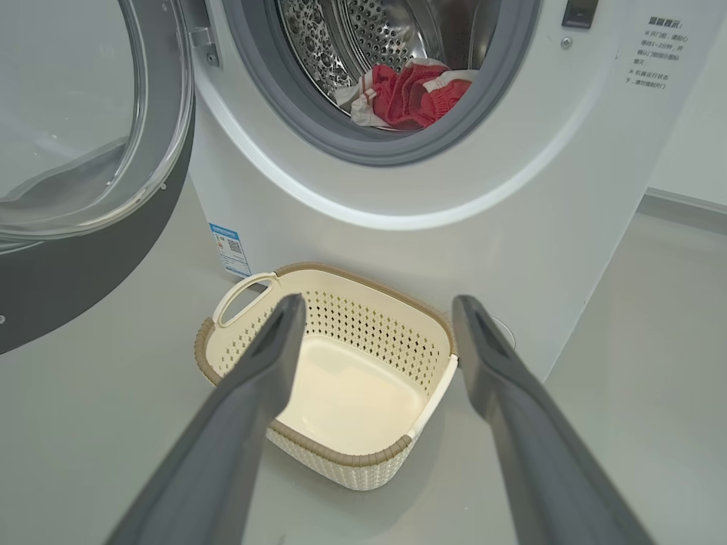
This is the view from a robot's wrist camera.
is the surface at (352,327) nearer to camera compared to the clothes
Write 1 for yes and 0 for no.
0
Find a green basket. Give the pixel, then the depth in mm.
No green basket visible.
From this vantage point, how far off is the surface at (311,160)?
462 millimetres.
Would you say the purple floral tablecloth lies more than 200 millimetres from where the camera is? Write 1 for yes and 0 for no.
Not found.
